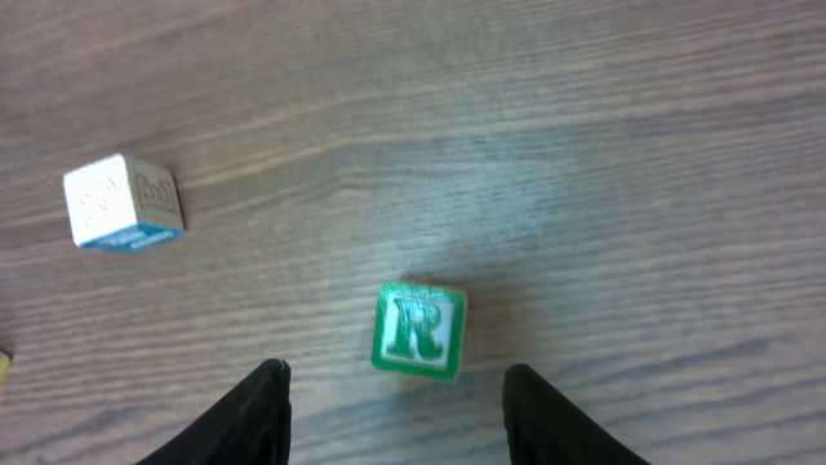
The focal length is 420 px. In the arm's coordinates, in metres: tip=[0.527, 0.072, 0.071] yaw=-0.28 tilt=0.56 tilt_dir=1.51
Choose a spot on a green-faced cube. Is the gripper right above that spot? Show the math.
Green-faced cube: at (420, 310)
Where the gripper would land: (428, 351)
Offset right in the picture ≈ -0.003 m
Offset up in the picture ≈ 0.013 m
Picture right, in the arm's axes = (cos(yaw), sin(yaw)) = (cos(-0.28), sin(-0.28)) = (0.961, -0.276)
Picture up, in the arm's axes = (-sin(yaw), cos(yaw)) = (0.276, 0.961)
Move = offset right × picture right + offset up × picture up = -0.003 × (0.961, -0.276) + 0.013 × (0.276, 0.961) = (0.001, 0.013) m
New position = tip + move = (0.527, 0.072) + (0.001, 0.013) = (0.528, 0.085) m
Distance to move = √(0.001² + 0.013²) = 0.013 m
Lined up (within 0.02 m)? 0.013 < 0.02, so yes
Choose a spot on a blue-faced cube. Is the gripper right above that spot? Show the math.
Blue-faced cube: at (121, 193)
Where the gripper would land: (428, 351)
Offset right in the picture ≈ -0.124 m
Offset up in the picture ≈ 0.057 m
Picture right, in the arm's axes = (cos(yaw), sin(yaw)) = (cos(-0.28), sin(-0.28)) = (0.961, -0.276)
Picture up, in the arm's axes = (-sin(yaw), cos(yaw)) = (0.276, 0.961)
Move = offset right × picture right + offset up × picture up = -0.124 × (0.961, -0.276) + 0.057 × (0.276, 0.961) = (-0.103, 0.089) m
New position = tip + move = (0.527, 0.072) + (-0.103, 0.089) = (0.424, 0.161) m
Distance to move = √((-0.103)² + 0.089²) = 0.136 m
Lined up (within 0.02 m)? 0.136 ≥ 0.02, so no
